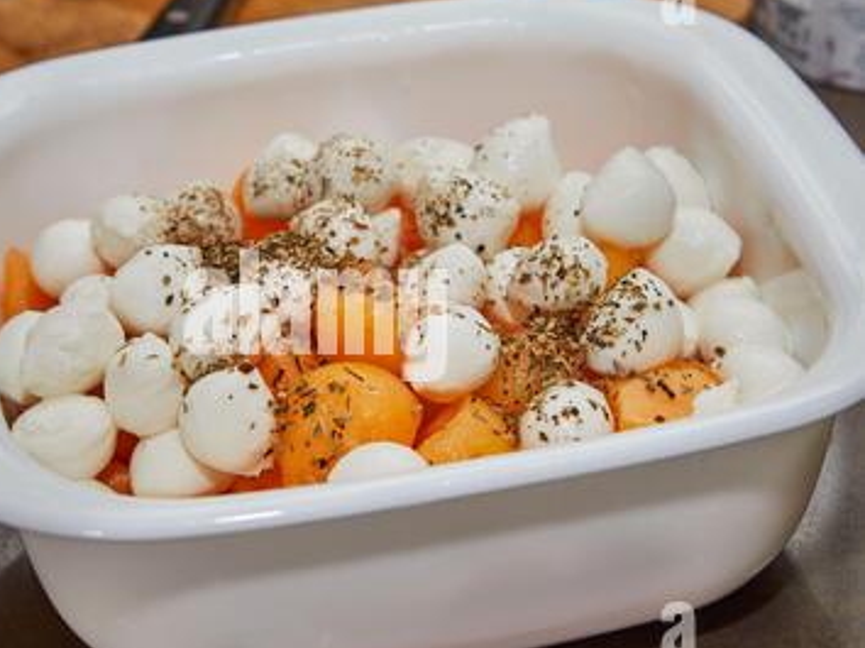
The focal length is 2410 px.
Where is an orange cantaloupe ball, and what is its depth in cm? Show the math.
Position in the image: (340, 419)
Edges: (277, 448), (406, 387)
Size in the image = √((406 − 277)² + (448 − 387)²) = 143 px
Actual size ≈ 2.9 cm
Depth = focal length × actual size / size in the image = 2410 × 2.9 / 143 = 48.9 cm
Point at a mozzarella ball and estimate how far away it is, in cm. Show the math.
Position in the image: (353, 231)
Edges: (294, 216), (397, 243)
Size in the image = √((397 − 294)² + (243 − 216)²) = 106 px
Actual size ≈ 2.4 cm
Depth = focal length × actual size / size in the image = 2410 × 2.4 / 106 = 54.6 cm
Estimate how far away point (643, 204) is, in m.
0.537
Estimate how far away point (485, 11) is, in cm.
60.5
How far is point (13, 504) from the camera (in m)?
0.455
